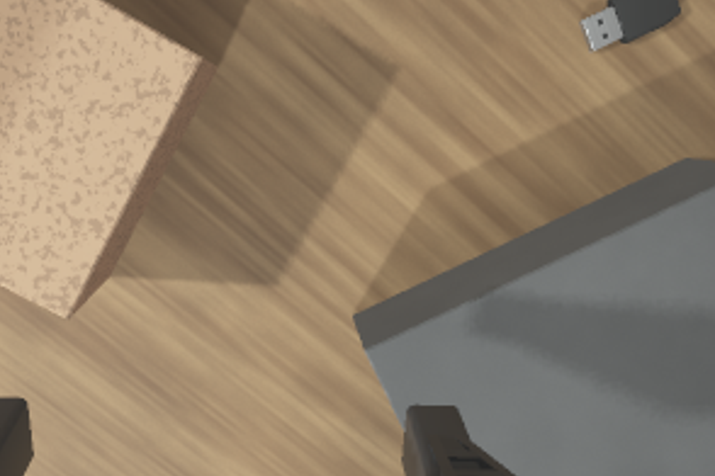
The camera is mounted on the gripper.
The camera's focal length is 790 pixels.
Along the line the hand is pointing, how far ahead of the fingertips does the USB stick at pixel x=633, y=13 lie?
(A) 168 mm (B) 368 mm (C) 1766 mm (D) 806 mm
A
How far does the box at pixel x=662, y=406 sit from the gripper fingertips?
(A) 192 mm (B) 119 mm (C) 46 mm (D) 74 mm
A
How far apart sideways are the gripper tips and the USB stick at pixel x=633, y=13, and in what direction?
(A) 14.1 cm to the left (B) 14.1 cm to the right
B
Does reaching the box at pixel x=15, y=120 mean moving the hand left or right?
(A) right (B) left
B
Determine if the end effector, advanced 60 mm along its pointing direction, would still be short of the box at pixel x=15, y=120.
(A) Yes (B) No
A
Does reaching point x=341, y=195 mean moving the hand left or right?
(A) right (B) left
A
